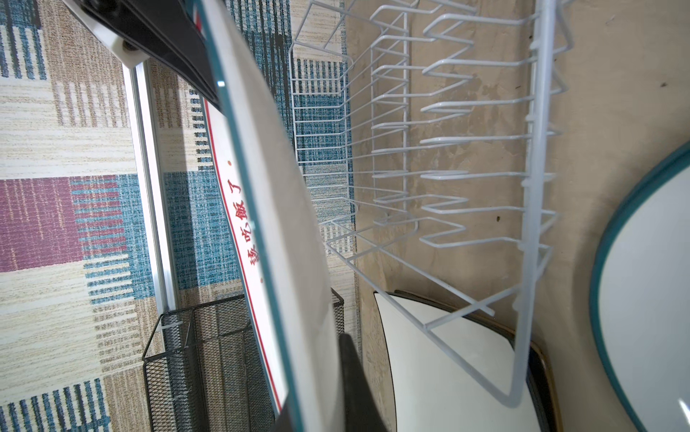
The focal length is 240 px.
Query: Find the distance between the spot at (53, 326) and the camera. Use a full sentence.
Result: The z-distance from the camera to the spot at (53, 326) is 405 mm.
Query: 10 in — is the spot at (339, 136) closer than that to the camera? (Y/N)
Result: N
